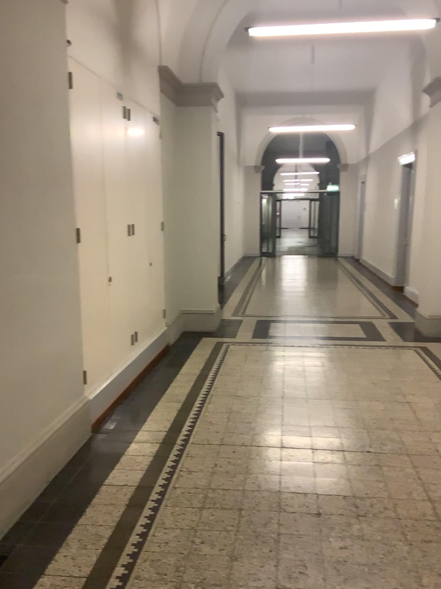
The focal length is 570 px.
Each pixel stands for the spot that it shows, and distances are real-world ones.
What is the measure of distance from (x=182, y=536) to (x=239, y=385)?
2.32 meters

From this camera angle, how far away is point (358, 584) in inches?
92.1

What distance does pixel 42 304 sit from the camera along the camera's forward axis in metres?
3.20

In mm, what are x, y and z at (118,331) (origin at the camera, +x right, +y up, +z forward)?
(-840, -301, 4700)

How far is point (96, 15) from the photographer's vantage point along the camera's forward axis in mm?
4083

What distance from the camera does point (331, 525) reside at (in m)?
2.78

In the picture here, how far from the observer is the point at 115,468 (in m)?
3.41

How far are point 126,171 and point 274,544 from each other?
128 inches

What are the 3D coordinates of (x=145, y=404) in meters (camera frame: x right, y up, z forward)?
(-0.60, -0.87, 4.53)

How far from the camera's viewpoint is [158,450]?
12.1 feet

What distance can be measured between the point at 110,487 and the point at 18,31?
2425 mm

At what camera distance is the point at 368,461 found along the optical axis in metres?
3.50

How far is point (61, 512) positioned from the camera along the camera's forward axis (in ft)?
9.54

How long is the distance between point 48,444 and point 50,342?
0.58 meters

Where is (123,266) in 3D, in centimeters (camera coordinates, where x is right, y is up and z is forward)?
(-81, 23, 480)

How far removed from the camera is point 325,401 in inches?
179

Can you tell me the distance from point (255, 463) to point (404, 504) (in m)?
0.90

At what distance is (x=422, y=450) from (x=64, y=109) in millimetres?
3076
